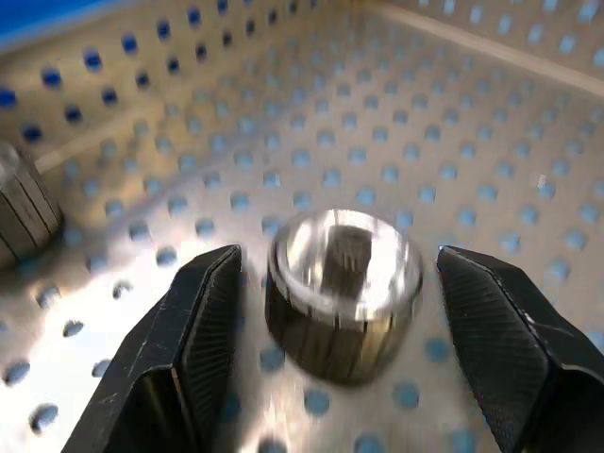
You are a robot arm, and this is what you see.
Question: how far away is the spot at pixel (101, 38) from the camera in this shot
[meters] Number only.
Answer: 0.127

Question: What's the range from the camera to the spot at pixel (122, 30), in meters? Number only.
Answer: 0.131

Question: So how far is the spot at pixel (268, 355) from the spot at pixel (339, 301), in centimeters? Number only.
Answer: 2.7

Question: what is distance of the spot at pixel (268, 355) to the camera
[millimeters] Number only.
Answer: 93

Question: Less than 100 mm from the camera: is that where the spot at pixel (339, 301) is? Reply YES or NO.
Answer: YES.

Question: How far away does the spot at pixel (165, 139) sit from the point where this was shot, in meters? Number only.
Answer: 0.143

